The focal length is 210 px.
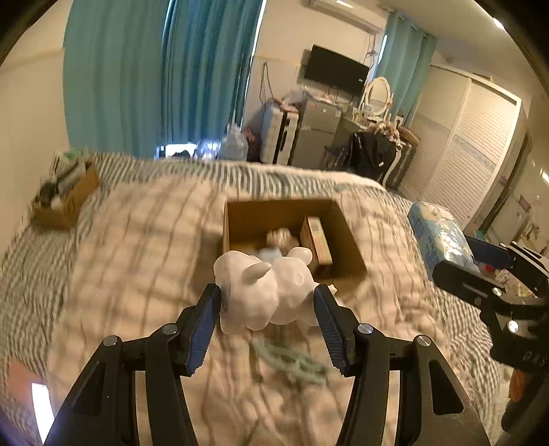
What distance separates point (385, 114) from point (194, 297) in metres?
2.905

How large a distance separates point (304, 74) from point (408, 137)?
59.04 inches

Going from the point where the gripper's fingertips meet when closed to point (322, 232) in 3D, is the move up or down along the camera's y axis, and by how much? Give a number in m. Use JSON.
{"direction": "up", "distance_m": 0.038}

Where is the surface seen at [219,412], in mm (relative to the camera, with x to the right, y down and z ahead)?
(-58, 222, 189)

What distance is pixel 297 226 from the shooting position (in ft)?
1.475

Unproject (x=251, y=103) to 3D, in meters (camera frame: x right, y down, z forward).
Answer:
(-0.158, -1.434, 1.984)

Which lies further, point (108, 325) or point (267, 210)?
point (267, 210)

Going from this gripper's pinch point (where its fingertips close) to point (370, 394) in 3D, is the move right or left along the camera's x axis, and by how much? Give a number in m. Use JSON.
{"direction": "right", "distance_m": 0.031}

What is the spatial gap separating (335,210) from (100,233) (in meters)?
0.475

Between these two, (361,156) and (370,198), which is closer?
(370,198)

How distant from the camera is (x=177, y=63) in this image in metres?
1.511

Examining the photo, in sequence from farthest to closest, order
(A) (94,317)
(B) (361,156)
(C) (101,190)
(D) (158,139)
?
(D) (158,139)
(B) (361,156)
(C) (101,190)
(A) (94,317)

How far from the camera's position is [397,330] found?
30.9 cm

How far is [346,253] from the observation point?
0.361m

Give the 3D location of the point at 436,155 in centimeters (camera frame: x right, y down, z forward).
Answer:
(211.1, -98.5, 184.7)

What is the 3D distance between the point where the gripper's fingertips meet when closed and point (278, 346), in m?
0.228

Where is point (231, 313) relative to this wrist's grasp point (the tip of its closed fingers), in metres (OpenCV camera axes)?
(-0.018, 0.006, -0.028)

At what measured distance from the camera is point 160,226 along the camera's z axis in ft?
1.179

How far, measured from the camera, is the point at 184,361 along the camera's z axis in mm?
60

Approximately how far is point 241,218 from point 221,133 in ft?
7.102

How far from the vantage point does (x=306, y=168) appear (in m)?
2.204

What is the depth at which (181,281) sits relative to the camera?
1.010ft

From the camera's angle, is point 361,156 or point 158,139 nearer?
point 361,156

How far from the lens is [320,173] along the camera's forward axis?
2.952 ft

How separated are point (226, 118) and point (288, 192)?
1993 mm

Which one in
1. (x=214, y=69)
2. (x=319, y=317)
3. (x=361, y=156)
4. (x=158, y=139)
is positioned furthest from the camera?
(x=158, y=139)

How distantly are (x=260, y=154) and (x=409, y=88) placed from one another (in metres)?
2.248
